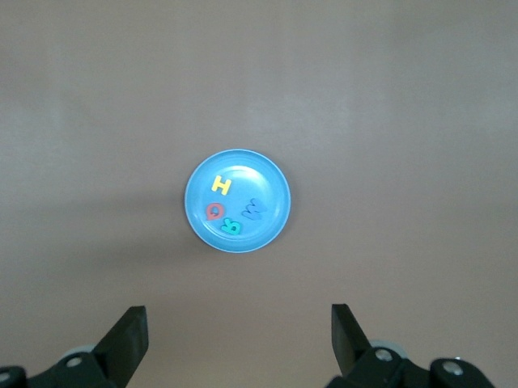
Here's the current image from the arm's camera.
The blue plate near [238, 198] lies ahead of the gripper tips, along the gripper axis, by 44.6 centimeters.
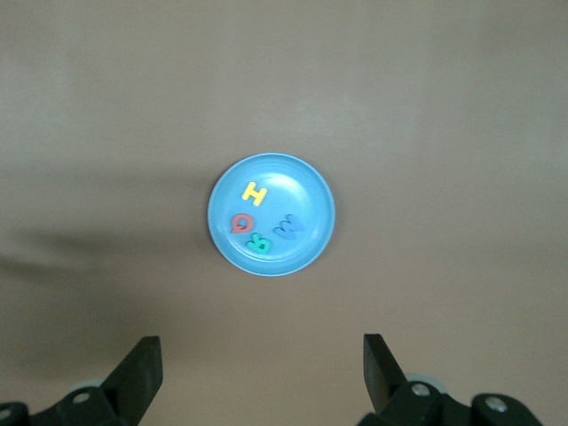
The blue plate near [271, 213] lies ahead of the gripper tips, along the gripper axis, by 39.7 centimeters.
